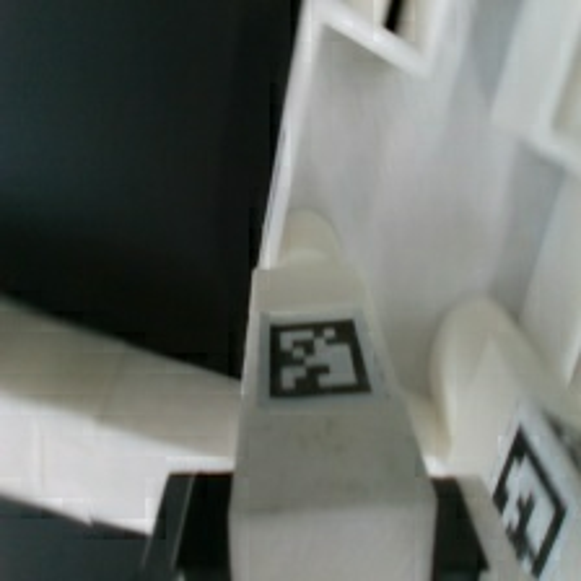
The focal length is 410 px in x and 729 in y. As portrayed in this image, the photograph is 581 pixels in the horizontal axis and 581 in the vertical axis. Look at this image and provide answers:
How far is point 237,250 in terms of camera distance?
0.148 meters

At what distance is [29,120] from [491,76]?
0.154 meters

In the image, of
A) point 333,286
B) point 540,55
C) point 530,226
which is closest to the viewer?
point 333,286

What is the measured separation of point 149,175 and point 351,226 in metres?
0.071

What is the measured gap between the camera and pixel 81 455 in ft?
0.439

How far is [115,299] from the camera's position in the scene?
0.151 m

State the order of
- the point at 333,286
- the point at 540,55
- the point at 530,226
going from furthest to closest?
the point at 530,226 → the point at 540,55 → the point at 333,286

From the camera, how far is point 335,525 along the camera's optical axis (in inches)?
2.25

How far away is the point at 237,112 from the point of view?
139 mm

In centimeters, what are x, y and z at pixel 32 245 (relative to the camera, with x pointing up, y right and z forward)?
(0.8, -9.3, 14.6)

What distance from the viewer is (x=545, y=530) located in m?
0.102

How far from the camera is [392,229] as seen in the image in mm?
146

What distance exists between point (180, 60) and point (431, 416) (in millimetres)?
113

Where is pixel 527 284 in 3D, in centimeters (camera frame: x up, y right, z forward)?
(0.0, 8.6, 15.2)

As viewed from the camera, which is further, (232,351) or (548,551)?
(232,351)

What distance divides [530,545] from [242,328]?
9.8cm

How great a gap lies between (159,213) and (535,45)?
0.415 ft

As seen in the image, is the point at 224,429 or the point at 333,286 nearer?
the point at 333,286

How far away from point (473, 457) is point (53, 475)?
13.6cm

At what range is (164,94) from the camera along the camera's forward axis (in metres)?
0.137

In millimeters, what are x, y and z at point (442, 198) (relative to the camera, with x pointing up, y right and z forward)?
(17, 52, 144)

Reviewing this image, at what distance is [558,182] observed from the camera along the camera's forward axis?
0.144m

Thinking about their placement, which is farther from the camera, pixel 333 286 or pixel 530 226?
pixel 530 226
